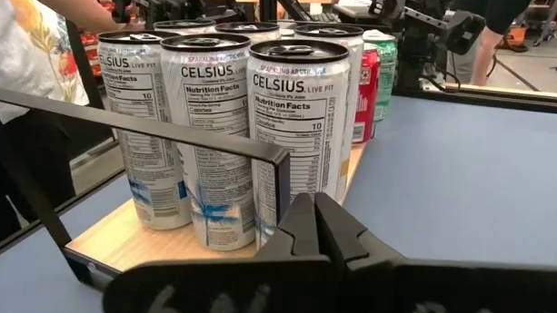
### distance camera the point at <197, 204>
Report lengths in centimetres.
22.2 centimetres

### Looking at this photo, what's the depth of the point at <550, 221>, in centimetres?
32.3 centimetres

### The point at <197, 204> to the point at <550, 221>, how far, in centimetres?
38.4 centimetres

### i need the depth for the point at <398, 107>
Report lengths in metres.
0.634 metres

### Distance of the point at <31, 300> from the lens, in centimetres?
25.1 centimetres

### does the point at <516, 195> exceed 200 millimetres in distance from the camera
yep

